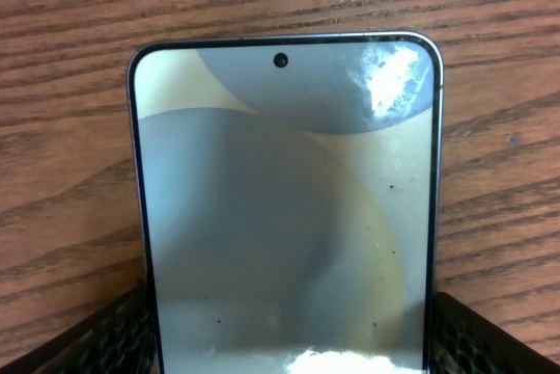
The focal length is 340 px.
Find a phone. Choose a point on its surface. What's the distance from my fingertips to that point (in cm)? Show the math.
Where the fingertips would meet: pixel (293, 307), depth ≈ 9.5 cm
Phone: pixel (287, 123), depth ≈ 8.1 cm
Forward = object depth - fingertip depth = 8.1 - 9.5 = -1.4 cm
Right of the fingertips ≈ -0.1 cm
Down from the fingertips ≈ -4.9 cm
Total distance = √(forward² + right² + down²) = √((-1.4)² + (-0.1)² + (-4.9)²) = 5.1 cm
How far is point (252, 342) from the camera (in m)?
0.09
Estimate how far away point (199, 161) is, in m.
0.08
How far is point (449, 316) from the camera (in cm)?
8.2
